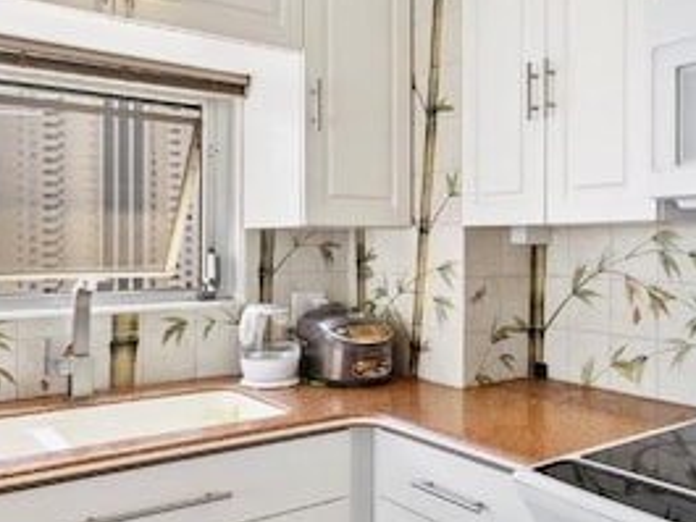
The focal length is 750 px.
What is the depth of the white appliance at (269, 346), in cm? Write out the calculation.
Endpoints: (269, 303), (269, 389)
Actual span ≈ 23.9 cm
Span in the image = 389 − 303 = 86 px
Distance = focal length × actual span / span in the image = 750 × 23.9 / 86 = 208.4 cm
